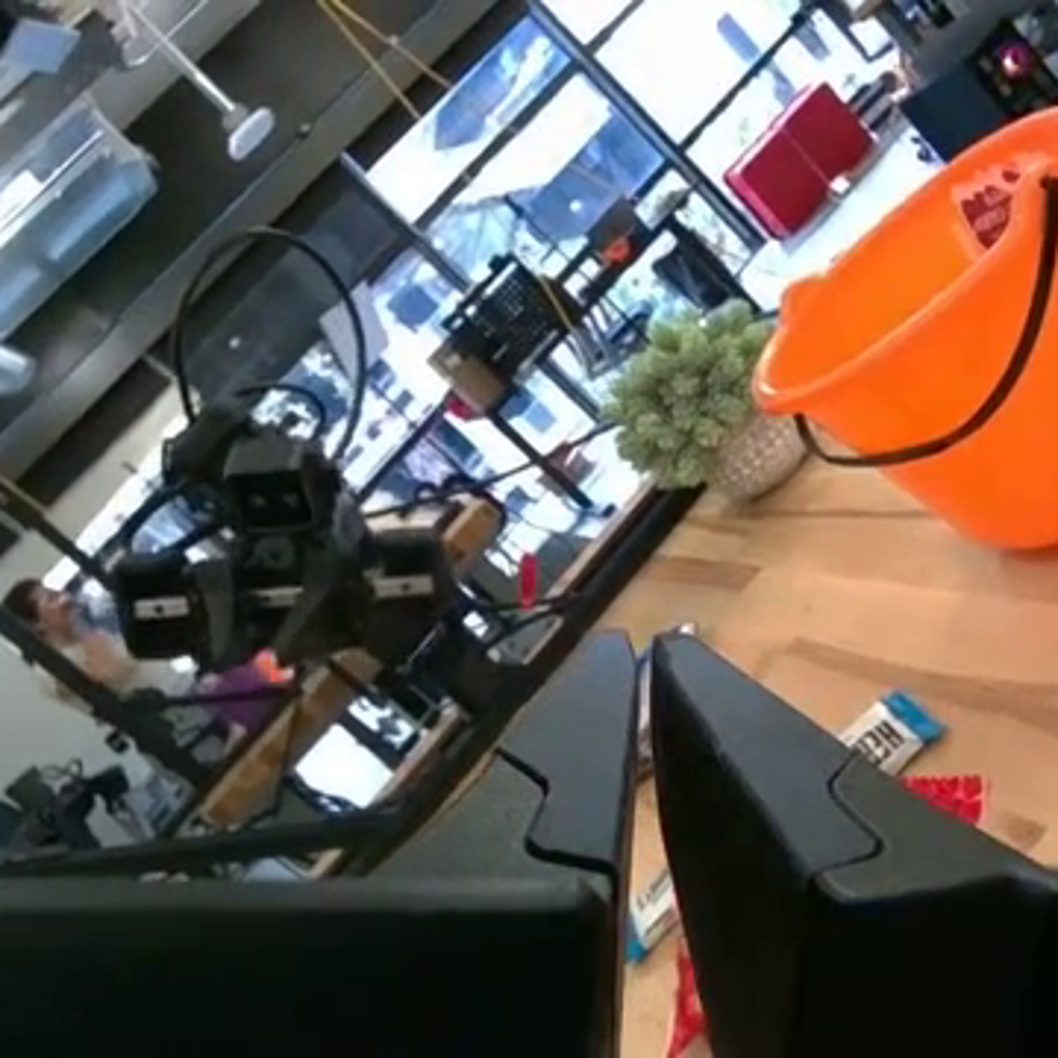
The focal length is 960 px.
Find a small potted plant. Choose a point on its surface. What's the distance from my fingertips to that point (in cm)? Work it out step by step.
Where the fingertips would meet: at (665, 686), depth: about 10.9 cm
Small potted plant: at (697, 439), depth: about 66.9 cm
Forward = object depth - fingertip depth = 66.9 - 10.9 = 56.0 cm
Right of the fingertips: about 7.7 cm
Down from the fingertips: about -7.7 cm
Straight-line distance = sqrt(forward^2 + right^2 + down^2) = sqrt(56.0^2 + 7.7^2 + (-7.7)^2) = 57.0 cm
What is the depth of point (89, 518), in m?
4.48
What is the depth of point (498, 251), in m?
4.66
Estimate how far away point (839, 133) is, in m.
4.81
